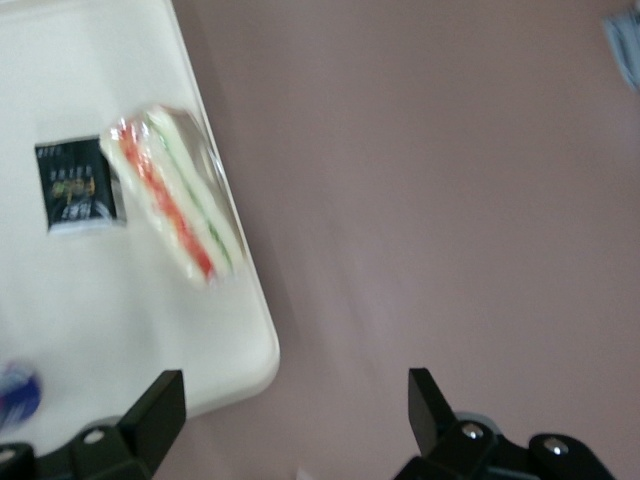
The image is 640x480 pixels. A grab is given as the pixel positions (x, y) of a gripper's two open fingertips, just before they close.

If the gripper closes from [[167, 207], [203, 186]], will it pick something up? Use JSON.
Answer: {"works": false, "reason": "too_narrow"}

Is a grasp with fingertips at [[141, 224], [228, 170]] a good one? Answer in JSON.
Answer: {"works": true}

